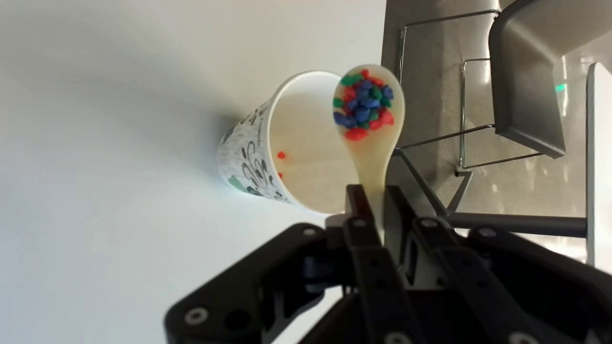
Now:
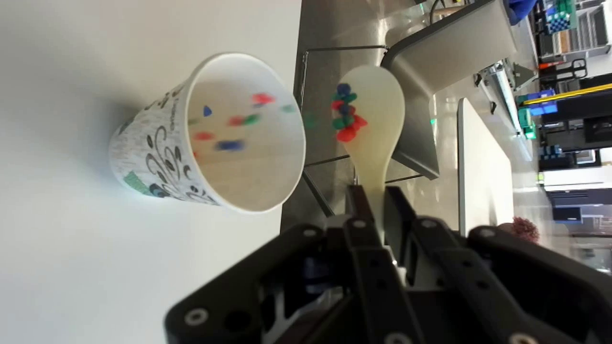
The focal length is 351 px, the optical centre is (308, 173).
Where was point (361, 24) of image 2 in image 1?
out of view
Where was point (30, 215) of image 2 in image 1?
[163, 211]
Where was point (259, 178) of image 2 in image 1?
[338, 179]
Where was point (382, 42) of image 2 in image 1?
[493, 5]
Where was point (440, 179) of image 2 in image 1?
[569, 157]
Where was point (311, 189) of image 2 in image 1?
[411, 172]
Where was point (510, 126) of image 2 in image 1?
out of view
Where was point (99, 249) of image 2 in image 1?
[212, 237]
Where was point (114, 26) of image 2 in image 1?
[216, 50]
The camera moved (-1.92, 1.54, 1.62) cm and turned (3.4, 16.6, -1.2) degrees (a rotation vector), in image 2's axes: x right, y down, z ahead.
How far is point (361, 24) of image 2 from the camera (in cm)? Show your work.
In image 1: out of view, so can't triangulate
Estimated depth ≈ 206.5 cm
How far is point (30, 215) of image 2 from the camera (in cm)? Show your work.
In image 1: (163, 211)
Lens distortion: small
Corrected for the turn = (163, 211) rotated by (-3.4, -16.6, 1.2) degrees = (20, 237)
Shift in y = 237 - 215 = 22 px
Pixels from centre = 237 - 173 = 64 px
Depth = (focal length · move down - pixels from centre · move ahead) / shift = (351 · 1.54 - 64 · 1.62) / 22 = (540.54 - 103.68) / 22 = 436.86 / 22 = 19.9 cm
